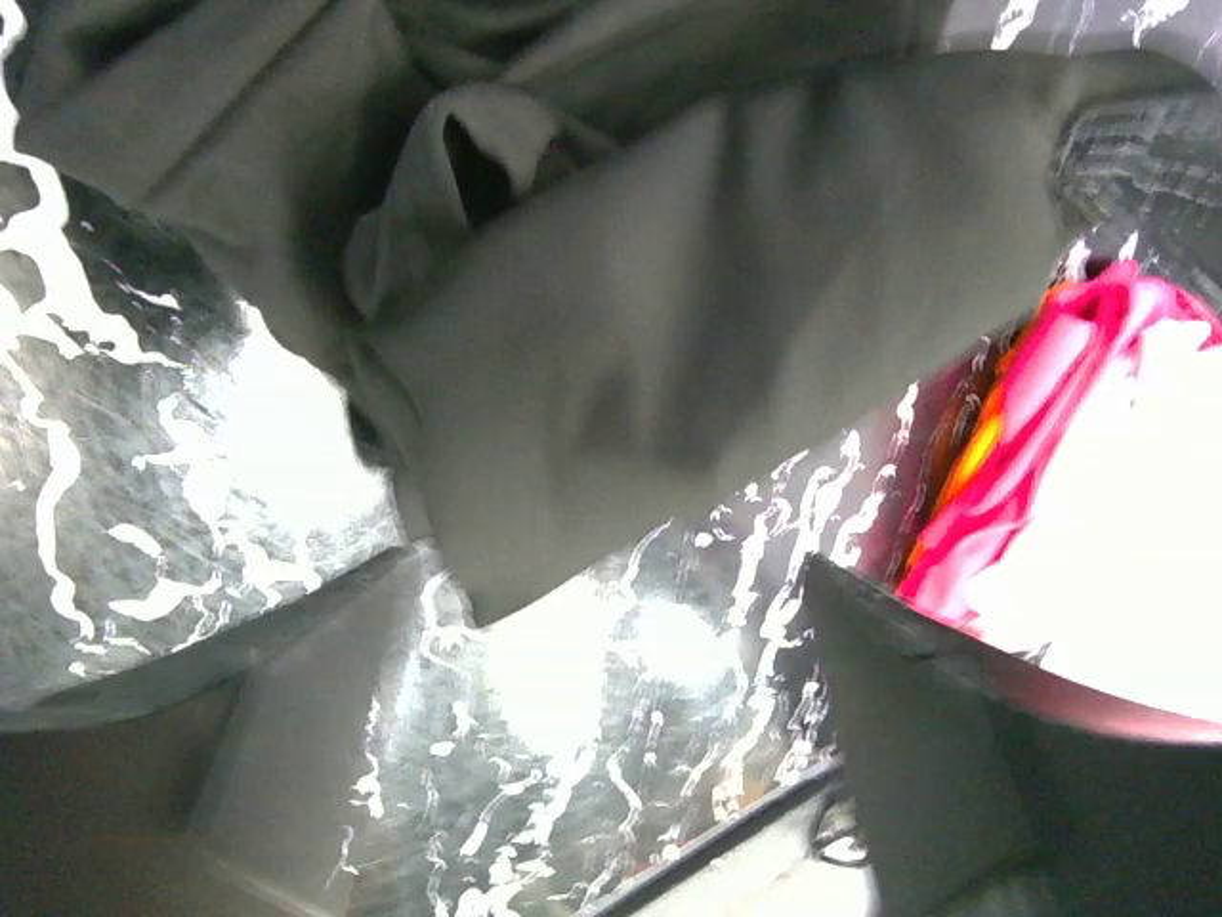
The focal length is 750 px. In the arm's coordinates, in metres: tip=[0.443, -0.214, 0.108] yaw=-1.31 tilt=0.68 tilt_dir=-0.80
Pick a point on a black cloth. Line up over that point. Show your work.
Black cloth: at (608, 249)
Going straight down, the gripper lands at: (422, 391)
Gap right in the image ≈ 0.037 m
Gap up in the image ≈ 0.045 m
Image right, in the arm's axes = (cos(yaw), sin(yaw)) = (cos(-1.31), sin(-1.31)) = (0.258, -0.966)
Image up, in the arm's axes = (-sin(yaw), cos(yaw)) = (0.966, 0.258)
Move = gap right × image right + gap up × image up = 0.037 × (0.258, -0.966) + 0.045 × (0.966, 0.258) = (0.053, -0.024) m
Target = tip + move = (0.443, -0.214) + (0.053, -0.024) = (0.496, -0.238) m
Length of the move = √(0.053² + (-0.024)²) = 0.058 m
Lined up before the move (within 0.02 m)? 0.058 ≥ 0.02, so no
